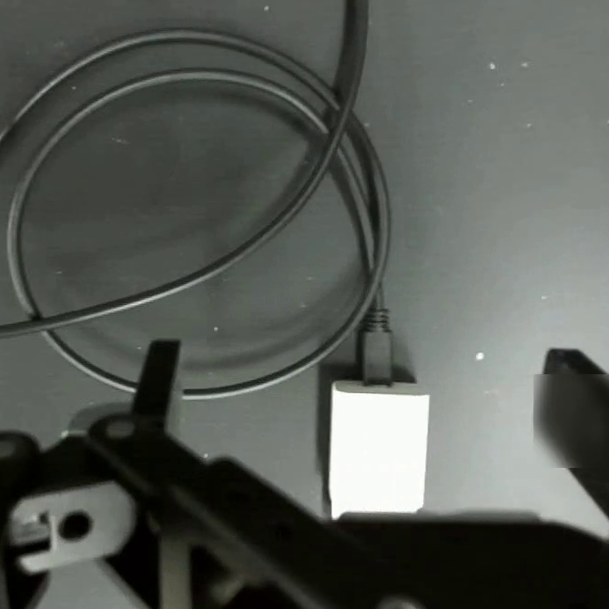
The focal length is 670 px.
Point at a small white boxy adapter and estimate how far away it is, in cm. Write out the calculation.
Position in the image: (379, 420)
Edge pixels: (328, 449), (427, 452)
Apparent size = sqrt((427 - 328)^2 + (452 - 449)^2) = 99 px
Real size: about 4.0 cm
Depth = focal length * real size / apparent size = 670 * 4.0 / 99 = 27.1 cm
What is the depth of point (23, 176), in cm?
28.9
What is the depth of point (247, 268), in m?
0.292
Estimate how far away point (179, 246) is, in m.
0.293
